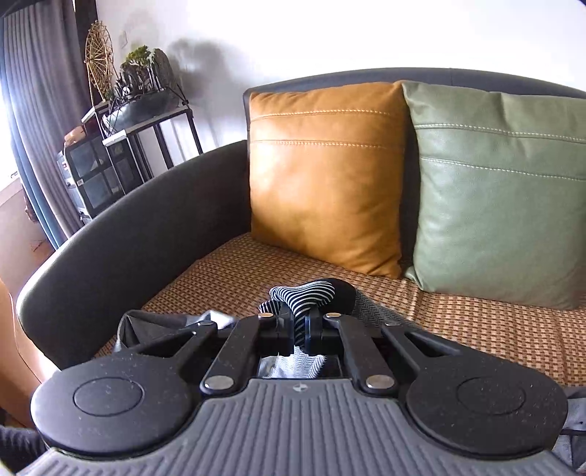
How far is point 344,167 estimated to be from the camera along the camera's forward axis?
51.4 cm

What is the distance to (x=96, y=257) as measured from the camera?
51.5 cm

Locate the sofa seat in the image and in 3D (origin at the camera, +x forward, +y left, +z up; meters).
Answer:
[458, 318], at (0.421, -0.284, -0.127)

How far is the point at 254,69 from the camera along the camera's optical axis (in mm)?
728

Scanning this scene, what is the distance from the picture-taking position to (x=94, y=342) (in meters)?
0.520

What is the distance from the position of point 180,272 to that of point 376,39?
0.805m

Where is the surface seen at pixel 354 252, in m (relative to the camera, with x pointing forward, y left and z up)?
(0.576, -0.117, -0.011)

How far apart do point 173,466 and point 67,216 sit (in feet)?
7.024

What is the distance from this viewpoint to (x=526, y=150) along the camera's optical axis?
305mm

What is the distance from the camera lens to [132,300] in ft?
1.981

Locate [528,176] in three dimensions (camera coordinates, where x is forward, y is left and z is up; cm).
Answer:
(31.6, -36.9, 11.5)

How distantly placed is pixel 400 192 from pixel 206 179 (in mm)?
535

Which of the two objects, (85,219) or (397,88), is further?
(85,219)

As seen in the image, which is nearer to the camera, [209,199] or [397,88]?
[397,88]

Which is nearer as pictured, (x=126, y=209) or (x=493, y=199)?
(x=493, y=199)

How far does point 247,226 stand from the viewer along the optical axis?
877mm

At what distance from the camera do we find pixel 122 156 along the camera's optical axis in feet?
4.248

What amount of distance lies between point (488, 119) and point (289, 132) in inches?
16.04
